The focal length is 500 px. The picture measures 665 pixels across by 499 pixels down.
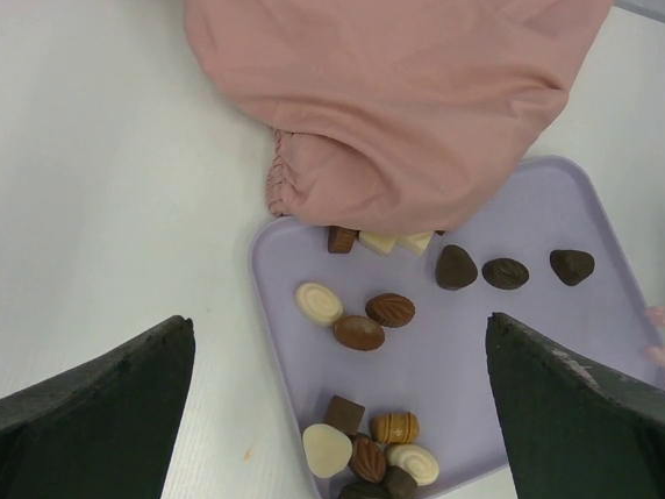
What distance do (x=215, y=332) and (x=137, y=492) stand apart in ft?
0.823

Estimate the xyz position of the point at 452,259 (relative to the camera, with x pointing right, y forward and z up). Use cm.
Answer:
(9.2, 38.0, -0.8)

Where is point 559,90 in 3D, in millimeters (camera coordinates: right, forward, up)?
(194, 424, 136)

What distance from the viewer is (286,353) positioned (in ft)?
1.167

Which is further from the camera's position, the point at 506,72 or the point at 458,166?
the point at 506,72

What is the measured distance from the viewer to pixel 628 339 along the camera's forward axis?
40.6 cm

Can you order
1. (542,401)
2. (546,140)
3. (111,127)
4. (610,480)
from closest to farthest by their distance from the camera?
(610,480)
(542,401)
(111,127)
(546,140)

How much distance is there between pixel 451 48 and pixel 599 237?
20.7cm

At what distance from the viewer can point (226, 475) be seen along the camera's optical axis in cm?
32.7

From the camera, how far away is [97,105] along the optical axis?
391 millimetres

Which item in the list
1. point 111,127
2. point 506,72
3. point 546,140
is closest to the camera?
point 111,127

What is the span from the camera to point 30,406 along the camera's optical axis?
8.3cm

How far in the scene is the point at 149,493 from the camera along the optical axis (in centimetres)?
11.3

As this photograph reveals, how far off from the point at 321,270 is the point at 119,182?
0.163m

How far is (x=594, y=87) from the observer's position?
1.592 feet

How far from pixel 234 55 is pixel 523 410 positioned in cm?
32.5

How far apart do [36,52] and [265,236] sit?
0.230 meters

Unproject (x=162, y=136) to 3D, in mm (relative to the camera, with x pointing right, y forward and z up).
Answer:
(-131, 392, 87)

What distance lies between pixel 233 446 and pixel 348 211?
0.578 feet

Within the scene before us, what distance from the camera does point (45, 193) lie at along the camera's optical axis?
0.364m

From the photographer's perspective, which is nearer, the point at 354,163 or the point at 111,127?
the point at 354,163

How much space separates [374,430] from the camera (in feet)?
1.121
